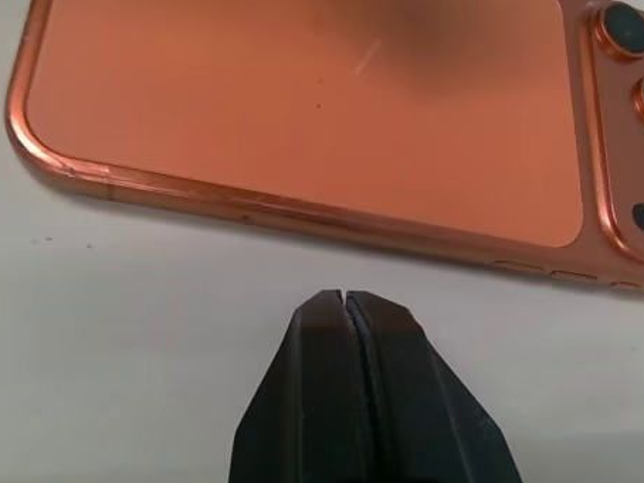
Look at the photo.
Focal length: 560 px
From the look of it, point [413, 235] is 11.0 cm from the camera.
In this image, the depth of point [56, 446] is roughly 8.6 cm.
Looking through the camera, point [210, 44] is about 10.8 cm away.
Seen from the camera, point [271, 78] lies at a depth of 11.0 cm.
Of point [500, 309] and point [319, 401], the more distant from the viewpoint is point [500, 309].
The Euclidean distance from point [500, 309] to point [319, 401] measures 6.9 cm.
Point [610, 203] and point [413, 235] are 5.1 cm apart.
From the look of it, point [610, 203] is 12.8 cm from the camera.
